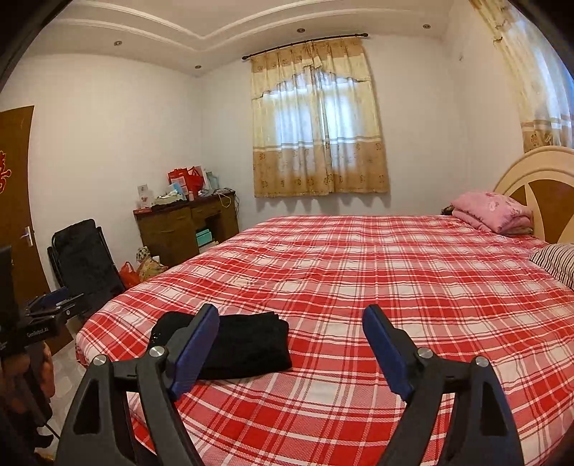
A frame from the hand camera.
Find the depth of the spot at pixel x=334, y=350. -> Depth: 35.3 centimetres.
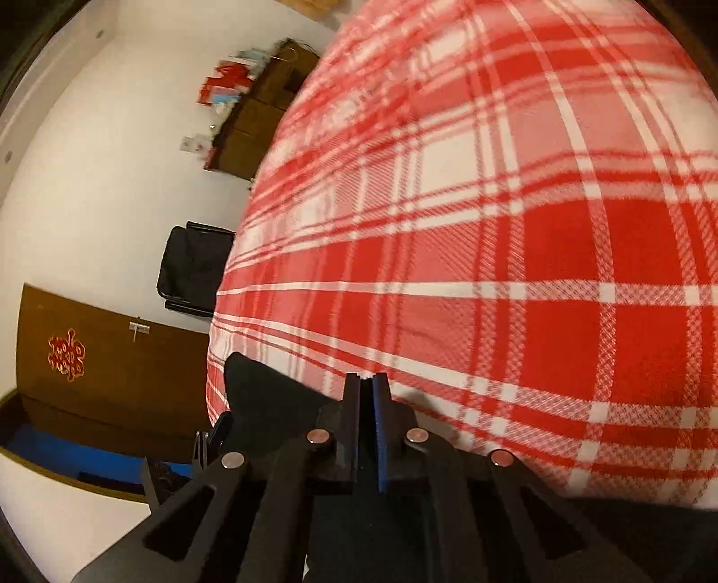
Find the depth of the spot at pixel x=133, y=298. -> Depth: 139.8 centimetres.
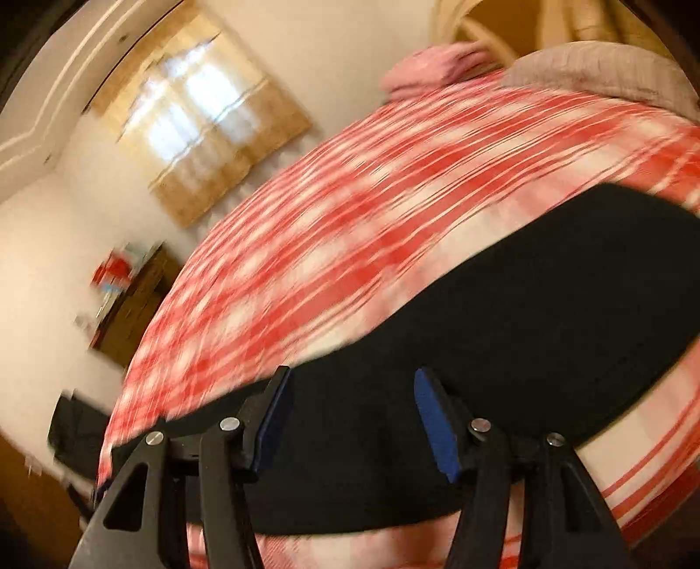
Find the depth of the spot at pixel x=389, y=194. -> Depth: 35.5 centimetres.
